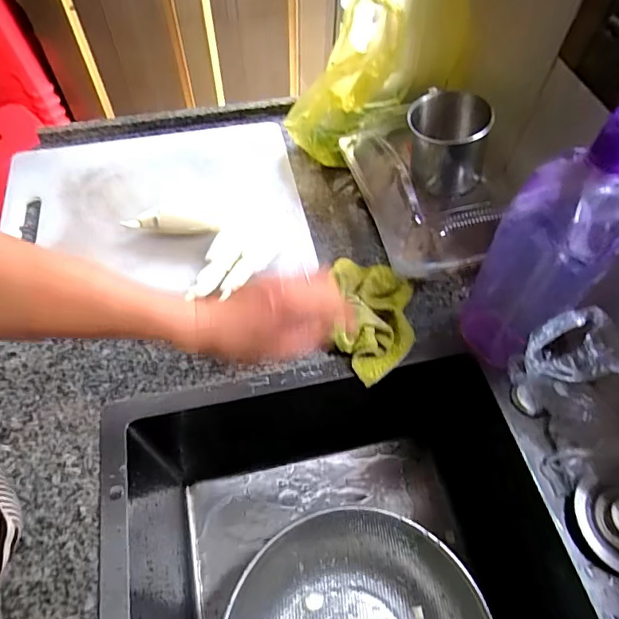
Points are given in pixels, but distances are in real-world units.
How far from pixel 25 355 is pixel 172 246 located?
0.651ft

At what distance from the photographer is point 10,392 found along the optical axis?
1.546 ft

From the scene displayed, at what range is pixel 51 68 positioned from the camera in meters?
1.527

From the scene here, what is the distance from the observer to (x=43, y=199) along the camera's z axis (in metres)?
0.608

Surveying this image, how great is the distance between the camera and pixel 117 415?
456 millimetres

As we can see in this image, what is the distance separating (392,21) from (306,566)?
623 mm

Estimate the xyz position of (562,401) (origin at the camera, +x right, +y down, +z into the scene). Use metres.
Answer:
(0.223, 0.081, 0.416)

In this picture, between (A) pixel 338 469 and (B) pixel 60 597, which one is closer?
(B) pixel 60 597

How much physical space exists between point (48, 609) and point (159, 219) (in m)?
0.385

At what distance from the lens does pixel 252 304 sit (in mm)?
364

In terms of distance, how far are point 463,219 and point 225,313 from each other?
270 millimetres

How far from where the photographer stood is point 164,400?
0.466 m

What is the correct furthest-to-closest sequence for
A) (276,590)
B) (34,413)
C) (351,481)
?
(351,481) → (276,590) → (34,413)

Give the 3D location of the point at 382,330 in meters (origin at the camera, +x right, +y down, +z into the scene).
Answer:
(0.076, 0.022, 0.493)

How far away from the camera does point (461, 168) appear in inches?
19.82

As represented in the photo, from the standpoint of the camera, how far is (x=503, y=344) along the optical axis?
0.476 meters

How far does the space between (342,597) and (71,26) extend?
1727 millimetres

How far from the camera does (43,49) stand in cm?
148.4

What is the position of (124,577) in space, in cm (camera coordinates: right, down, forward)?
(-15.2, 21.9, 38.7)

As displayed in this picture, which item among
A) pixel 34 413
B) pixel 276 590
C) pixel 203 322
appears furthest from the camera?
pixel 276 590

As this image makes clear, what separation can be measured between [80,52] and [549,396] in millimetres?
1742

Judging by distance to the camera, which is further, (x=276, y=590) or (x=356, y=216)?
(x=356, y=216)

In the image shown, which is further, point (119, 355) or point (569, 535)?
point (119, 355)
